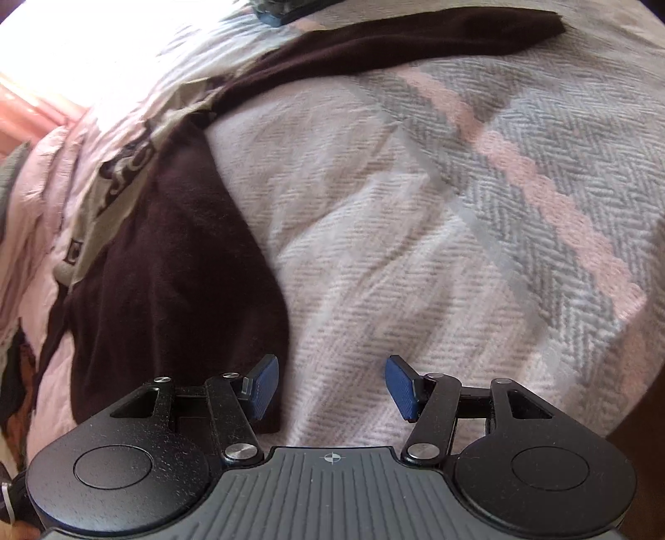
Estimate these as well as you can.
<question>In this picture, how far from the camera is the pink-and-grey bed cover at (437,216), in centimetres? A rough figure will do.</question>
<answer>18</answer>
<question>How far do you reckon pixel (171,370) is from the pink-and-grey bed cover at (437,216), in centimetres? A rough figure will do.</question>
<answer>22</answer>
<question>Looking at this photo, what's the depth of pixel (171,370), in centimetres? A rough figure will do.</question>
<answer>21</answer>
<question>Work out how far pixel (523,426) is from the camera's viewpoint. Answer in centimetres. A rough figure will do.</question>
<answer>6</answer>
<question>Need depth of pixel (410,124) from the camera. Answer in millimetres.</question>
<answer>206</answer>
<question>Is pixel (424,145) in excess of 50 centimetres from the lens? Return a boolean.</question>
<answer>false</answer>
